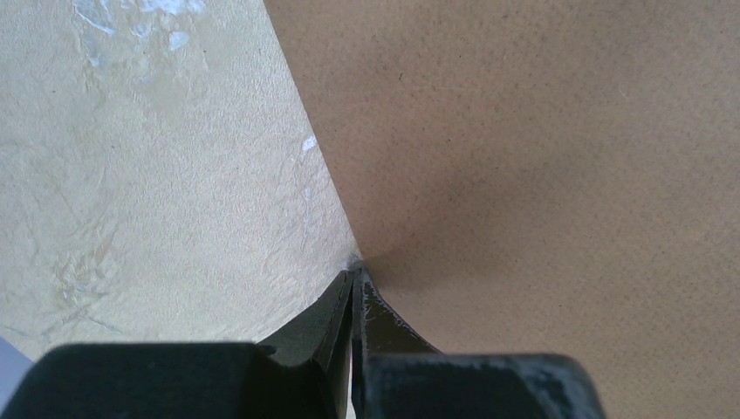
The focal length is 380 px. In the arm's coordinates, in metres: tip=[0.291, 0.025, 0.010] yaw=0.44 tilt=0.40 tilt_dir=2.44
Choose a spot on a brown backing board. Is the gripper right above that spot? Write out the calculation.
Brown backing board: at (525, 121)
Spot straight below the gripper: (355, 276)
Offset right in the image ≈ 0.052 m
Offset up in the image ≈ 0.064 m
Image right, in the arm's axes = (cos(yaw), sin(yaw)) = (cos(0.44), sin(0.44)) = (0.905, 0.426)
Image up, in the arm's axes = (-sin(yaw), cos(yaw)) = (-0.426, 0.905)
Move = offset right × image right + offset up × image up = 0.052 × (0.905, 0.426) + 0.064 × (-0.426, 0.905) = (0.020, 0.080) m
Goal = tip + move = (0.291, 0.025) + (0.020, 0.080) = (0.311, 0.105) m
Distance to move = √(0.020² + 0.080²) = 0.082 m
Lined up (within 0.02 m)? 0.082 ≥ 0.02, so no
